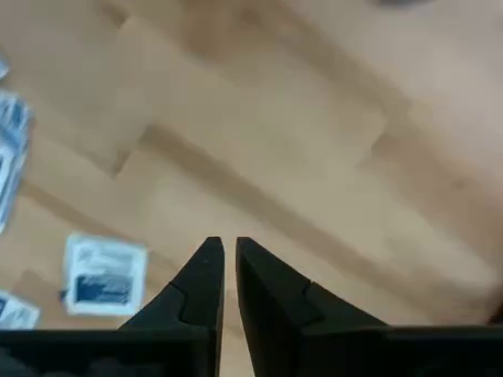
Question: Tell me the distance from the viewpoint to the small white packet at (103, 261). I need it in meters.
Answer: around 0.243 meters

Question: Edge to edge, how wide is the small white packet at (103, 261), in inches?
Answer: around 2.1 inches

